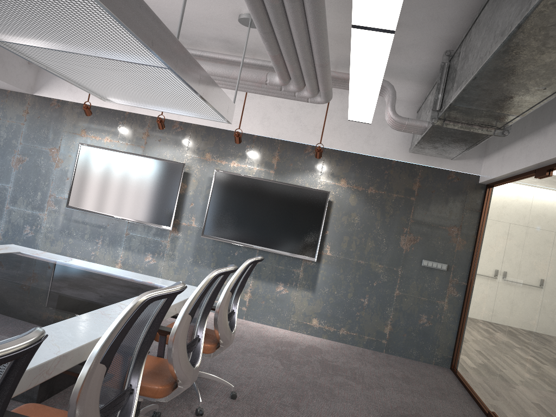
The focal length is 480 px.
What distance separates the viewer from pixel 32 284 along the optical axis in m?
3.12

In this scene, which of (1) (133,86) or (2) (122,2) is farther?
(1) (133,86)

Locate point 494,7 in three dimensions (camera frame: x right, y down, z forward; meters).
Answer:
(1.36, -1.26, 3.02)

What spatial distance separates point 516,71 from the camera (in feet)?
9.80

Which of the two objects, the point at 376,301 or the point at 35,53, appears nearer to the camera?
the point at 35,53

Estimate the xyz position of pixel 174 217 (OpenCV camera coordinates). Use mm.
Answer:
(-1466, 127, 6823)

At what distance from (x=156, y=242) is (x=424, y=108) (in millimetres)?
4007

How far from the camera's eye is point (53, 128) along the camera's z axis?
7.13m

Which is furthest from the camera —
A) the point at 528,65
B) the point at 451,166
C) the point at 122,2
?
the point at 451,166

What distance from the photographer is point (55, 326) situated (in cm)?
238

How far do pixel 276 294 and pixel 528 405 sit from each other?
3.41 metres

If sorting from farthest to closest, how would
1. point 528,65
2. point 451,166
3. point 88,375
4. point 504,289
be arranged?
point 451,166
point 504,289
point 528,65
point 88,375

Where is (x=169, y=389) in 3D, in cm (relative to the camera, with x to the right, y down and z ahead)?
(-61, 102, 270)

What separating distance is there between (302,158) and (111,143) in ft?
9.15

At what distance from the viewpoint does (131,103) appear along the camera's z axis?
192 inches

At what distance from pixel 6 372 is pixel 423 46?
445 cm

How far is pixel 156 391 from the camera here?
260 cm

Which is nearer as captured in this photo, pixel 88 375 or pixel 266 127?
pixel 88 375

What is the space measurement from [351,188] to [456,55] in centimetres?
264

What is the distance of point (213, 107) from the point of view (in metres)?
4.11

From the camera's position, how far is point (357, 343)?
6.41 meters

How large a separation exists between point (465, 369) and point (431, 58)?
3.56 meters

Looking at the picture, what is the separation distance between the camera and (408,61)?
5.02 m
